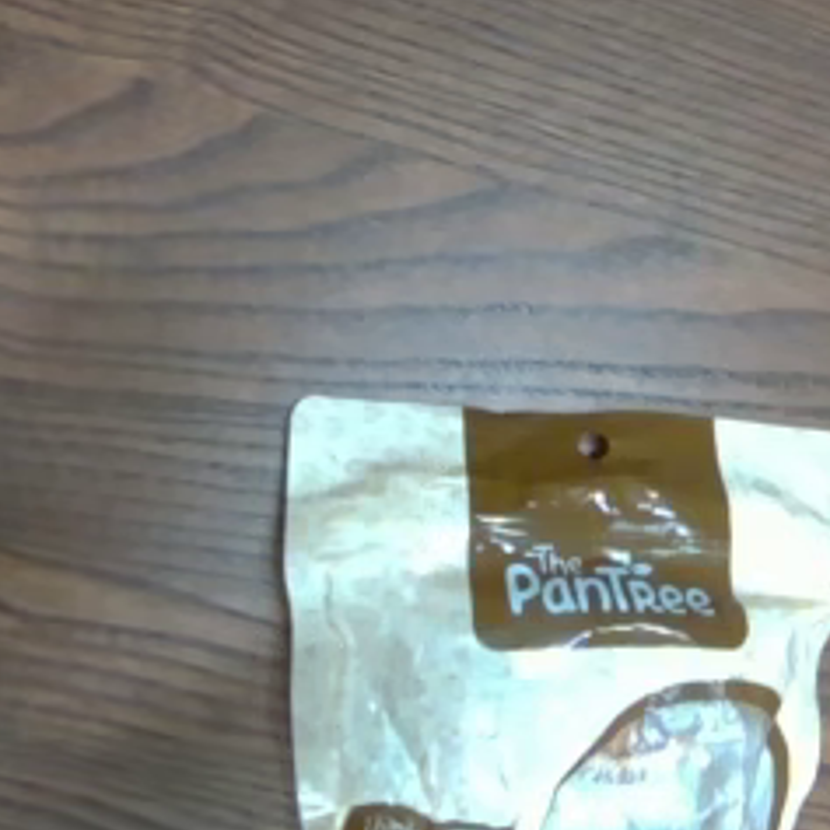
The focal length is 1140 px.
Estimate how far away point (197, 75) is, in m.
0.285
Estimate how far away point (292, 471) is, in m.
0.286
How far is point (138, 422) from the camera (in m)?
0.278
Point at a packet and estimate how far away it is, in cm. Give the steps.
Location: (572, 576)
Endpoints: (295, 749), (817, 749)
Size in pixels = 817 - 295 = 522 px
Real size ~ 14.1 cm
Distance from the camera = focal length * real size / size in pixels = 1140 * 14.1 / 522 = 30.8 cm
